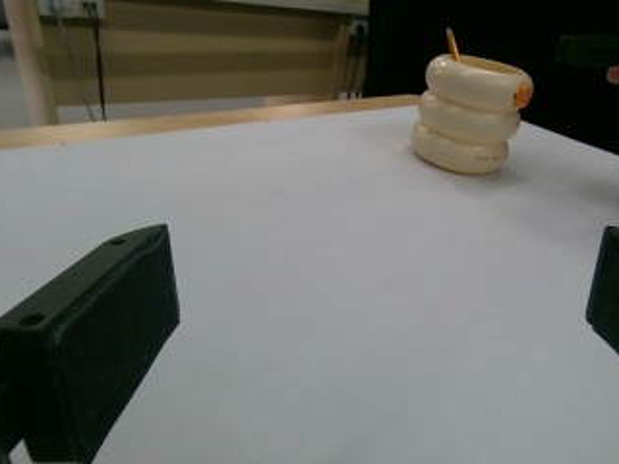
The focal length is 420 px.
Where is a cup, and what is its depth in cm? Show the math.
Pixel: (476, 95)
Endpoints: (418, 103), (516, 126)
Span in the image = sqrt((516 - 418)^2 + (126 - 103)^2) = 101 px
Actual span ≈ 9.6 cm
Depth = focal length * actual span / span in the image = 420 * 9.6 / 101 = 39.9 cm
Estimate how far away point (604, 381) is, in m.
0.214
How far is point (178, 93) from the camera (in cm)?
156.5
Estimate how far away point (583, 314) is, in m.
0.257
